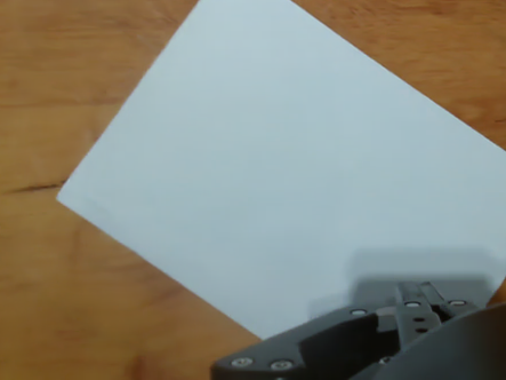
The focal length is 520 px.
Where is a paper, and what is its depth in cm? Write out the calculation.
Location: (279, 173)
Edge pixels: (144, 78), (426, 276)
Span in pixels = √((426 - 144)² + (276 - 78)²) = 345 px
True span ≈ 24.9 cm
Depth = focal length · true span / span in pixels = 520 · 24.9 / 345 = 37.5 cm
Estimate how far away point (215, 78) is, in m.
0.373
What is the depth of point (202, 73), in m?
0.373
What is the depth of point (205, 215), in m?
0.371
